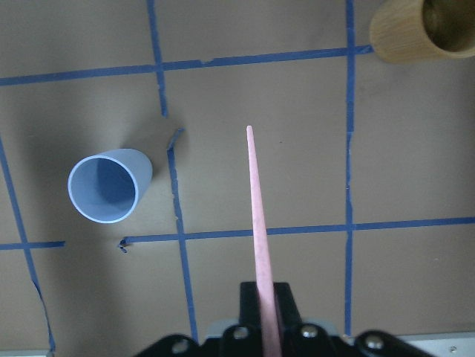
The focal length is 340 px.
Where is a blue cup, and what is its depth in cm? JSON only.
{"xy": [107, 182], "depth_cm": 45.8}
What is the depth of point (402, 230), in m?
0.496
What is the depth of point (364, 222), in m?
0.495
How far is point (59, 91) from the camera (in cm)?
45.8
